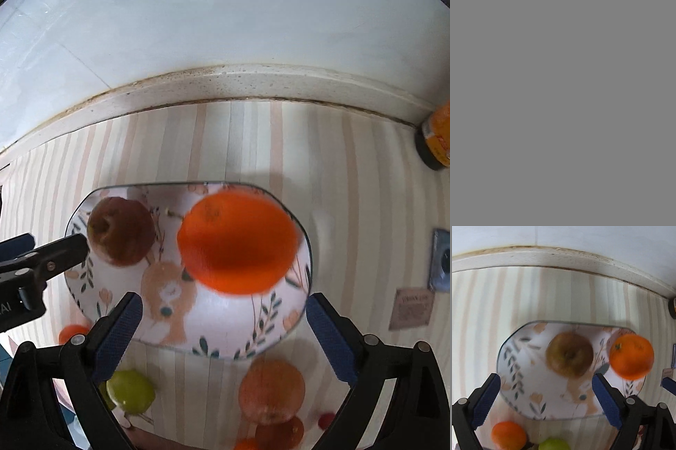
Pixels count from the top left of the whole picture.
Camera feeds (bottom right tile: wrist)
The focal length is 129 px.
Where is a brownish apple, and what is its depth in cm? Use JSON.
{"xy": [569, 356], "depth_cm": 15.0}
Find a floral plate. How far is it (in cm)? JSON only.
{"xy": [523, 397], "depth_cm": 19.1}
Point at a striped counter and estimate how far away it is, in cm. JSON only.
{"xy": [460, 326], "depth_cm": 20.4}
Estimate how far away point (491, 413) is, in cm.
19.8
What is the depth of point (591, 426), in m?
0.207
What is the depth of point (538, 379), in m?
0.201
